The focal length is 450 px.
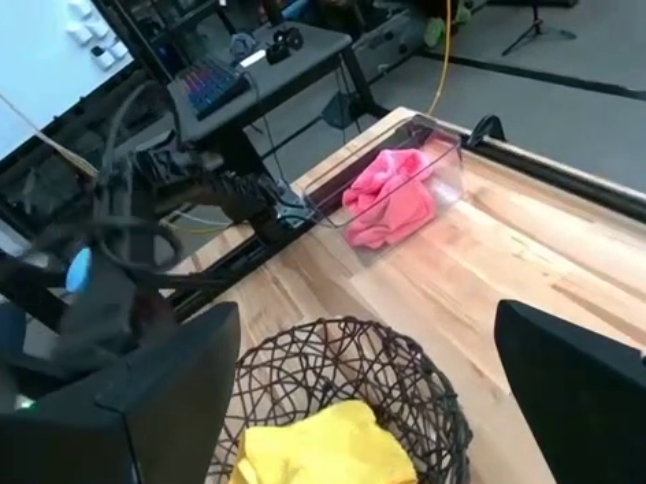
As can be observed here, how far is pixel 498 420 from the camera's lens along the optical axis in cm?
45.8

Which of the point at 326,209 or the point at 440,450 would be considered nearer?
the point at 440,450

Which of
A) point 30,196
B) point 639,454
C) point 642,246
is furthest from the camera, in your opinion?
point 30,196

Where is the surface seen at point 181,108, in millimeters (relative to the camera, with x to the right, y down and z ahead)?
(-407, -383, 1279)

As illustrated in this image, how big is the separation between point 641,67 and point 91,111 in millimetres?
3392

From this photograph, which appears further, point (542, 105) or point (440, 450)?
point (542, 105)

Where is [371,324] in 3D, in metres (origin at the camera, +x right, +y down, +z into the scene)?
(0.054, 0.092, 0.492)

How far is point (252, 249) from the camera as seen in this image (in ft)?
2.871

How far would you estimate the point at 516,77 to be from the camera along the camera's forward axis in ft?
8.700

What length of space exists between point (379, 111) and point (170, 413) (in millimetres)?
3227

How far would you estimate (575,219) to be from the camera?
0.593 m

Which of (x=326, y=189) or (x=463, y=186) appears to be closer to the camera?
(x=463, y=186)

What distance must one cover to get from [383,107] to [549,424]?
327.8 cm

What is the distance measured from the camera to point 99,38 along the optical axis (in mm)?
3083

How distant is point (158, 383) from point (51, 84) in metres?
3.608

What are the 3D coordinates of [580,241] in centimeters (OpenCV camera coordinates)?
(33.3, -0.1, 56.5)

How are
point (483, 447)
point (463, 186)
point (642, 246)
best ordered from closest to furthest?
point (483, 447), point (642, 246), point (463, 186)

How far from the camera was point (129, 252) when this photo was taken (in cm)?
37.2

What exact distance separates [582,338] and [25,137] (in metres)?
3.646

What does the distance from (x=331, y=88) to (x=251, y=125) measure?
105.80 inches

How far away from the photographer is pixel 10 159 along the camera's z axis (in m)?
3.012

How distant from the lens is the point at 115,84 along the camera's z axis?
3214 millimetres

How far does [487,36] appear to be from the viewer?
323.8 cm
